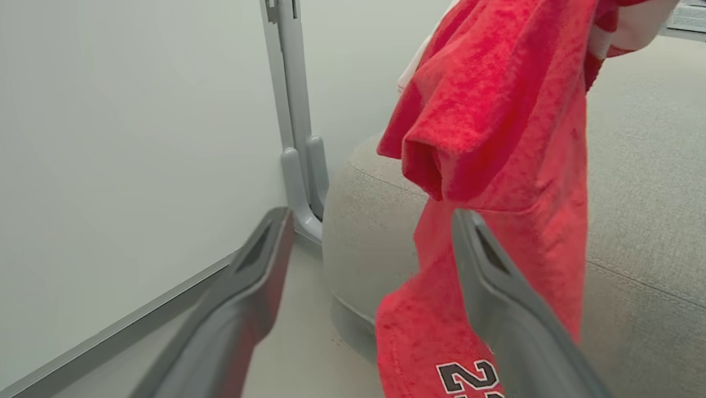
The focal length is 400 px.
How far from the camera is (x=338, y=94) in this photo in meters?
0.837

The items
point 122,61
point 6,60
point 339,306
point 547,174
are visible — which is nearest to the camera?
point 547,174

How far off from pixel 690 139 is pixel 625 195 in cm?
17.6

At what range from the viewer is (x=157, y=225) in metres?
0.631

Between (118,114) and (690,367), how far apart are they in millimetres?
685

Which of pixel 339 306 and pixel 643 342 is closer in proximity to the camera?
pixel 643 342

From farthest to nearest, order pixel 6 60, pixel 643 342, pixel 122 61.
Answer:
pixel 122 61
pixel 6 60
pixel 643 342

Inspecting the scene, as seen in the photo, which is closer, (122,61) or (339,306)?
(122,61)

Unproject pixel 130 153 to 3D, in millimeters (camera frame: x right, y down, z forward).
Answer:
(-316, -65, 564)

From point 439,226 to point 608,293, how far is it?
0.775ft

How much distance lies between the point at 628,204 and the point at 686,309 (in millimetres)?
109

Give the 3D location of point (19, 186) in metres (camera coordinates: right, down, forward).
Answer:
(-0.407, -0.015, 0.477)

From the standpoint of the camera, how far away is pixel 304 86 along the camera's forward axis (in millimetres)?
763

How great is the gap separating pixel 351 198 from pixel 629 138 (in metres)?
0.350

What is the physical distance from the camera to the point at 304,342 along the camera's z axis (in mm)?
672

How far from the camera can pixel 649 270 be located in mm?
334

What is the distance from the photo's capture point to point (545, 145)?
0.493 ft

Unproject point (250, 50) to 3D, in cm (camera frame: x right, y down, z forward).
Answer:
(-16.8, -24.4, 65.2)

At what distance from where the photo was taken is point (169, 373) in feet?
0.205

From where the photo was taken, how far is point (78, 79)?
488mm

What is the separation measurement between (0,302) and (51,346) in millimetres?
107

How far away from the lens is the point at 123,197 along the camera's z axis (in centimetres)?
57.8

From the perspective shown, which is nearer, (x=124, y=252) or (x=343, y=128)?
(x=124, y=252)
